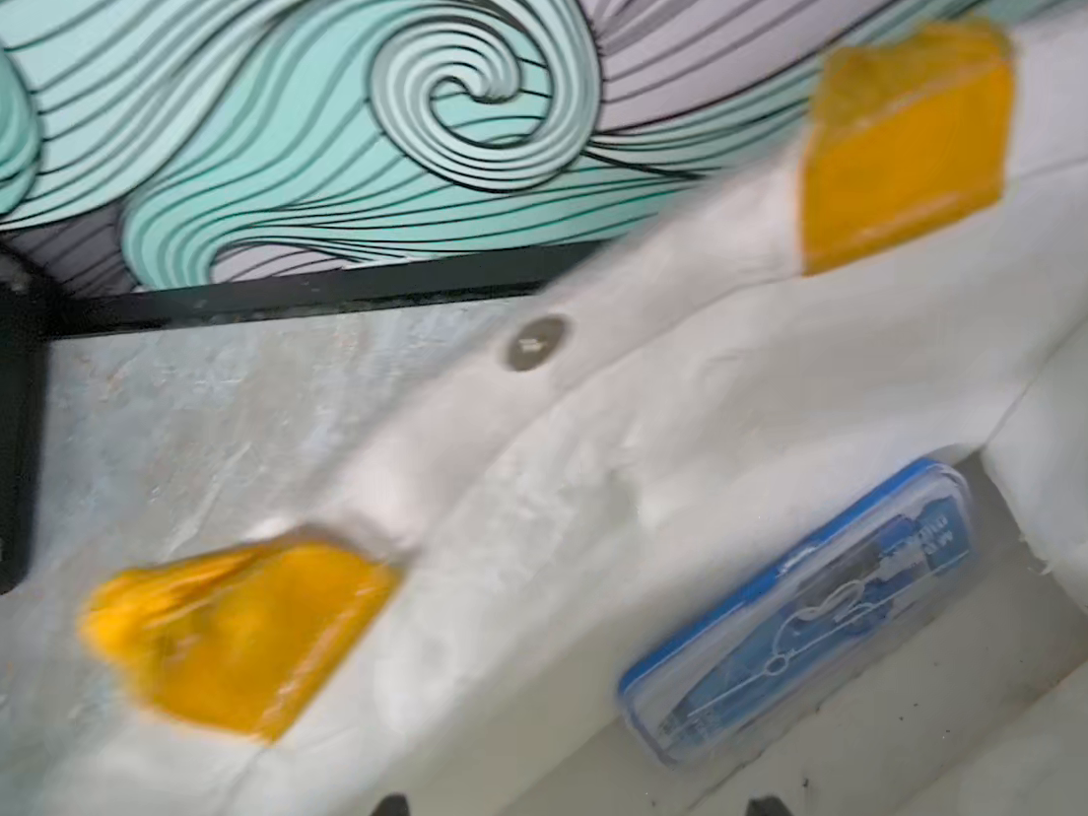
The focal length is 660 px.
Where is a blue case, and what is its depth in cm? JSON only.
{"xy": [873, 570], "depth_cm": 25.4}
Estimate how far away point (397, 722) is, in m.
0.147
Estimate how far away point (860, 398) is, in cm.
19.1
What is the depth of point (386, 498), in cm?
12.3
